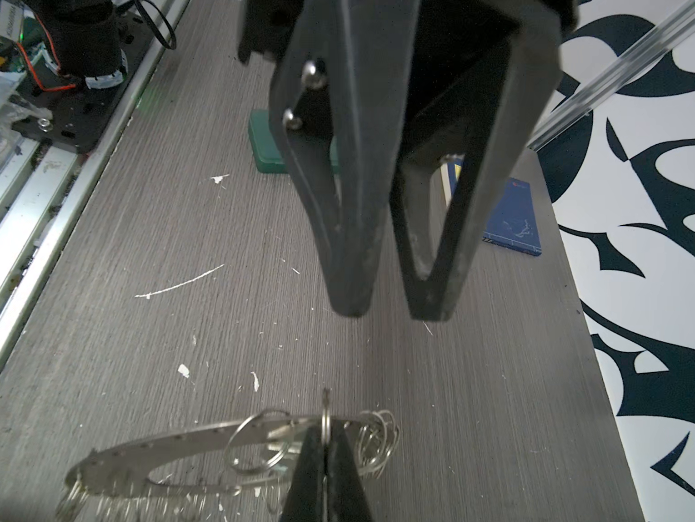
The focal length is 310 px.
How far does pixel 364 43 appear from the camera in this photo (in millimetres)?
69

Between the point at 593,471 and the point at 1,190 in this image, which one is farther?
the point at 593,471

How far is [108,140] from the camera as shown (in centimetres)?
29.1

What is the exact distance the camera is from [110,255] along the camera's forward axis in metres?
0.25

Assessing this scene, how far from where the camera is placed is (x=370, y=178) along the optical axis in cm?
7.5

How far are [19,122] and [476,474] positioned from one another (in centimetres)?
54.4

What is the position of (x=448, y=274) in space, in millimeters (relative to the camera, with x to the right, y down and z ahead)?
(30, 4, 94)

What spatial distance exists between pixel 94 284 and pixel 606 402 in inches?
26.18

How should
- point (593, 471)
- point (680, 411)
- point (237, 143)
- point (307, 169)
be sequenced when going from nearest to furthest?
point (307, 169), point (237, 143), point (593, 471), point (680, 411)

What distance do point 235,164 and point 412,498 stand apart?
0.37 meters

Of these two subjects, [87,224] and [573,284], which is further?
[573,284]

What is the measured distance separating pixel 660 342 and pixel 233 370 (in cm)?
60.1

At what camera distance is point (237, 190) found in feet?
1.10

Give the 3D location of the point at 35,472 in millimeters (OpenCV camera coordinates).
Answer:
(-207, 131, 184)

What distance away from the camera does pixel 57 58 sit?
0.27 metres

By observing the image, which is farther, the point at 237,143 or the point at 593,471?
the point at 593,471

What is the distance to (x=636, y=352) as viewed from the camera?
0.50m

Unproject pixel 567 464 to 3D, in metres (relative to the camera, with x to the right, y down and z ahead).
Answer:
(0.274, 0.238, 0.398)

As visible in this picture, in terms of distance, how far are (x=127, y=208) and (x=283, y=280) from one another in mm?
161

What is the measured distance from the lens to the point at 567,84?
2.134 feet

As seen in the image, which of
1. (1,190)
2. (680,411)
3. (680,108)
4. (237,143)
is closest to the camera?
(1,190)

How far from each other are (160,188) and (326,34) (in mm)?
290

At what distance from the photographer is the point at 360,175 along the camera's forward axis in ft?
0.24
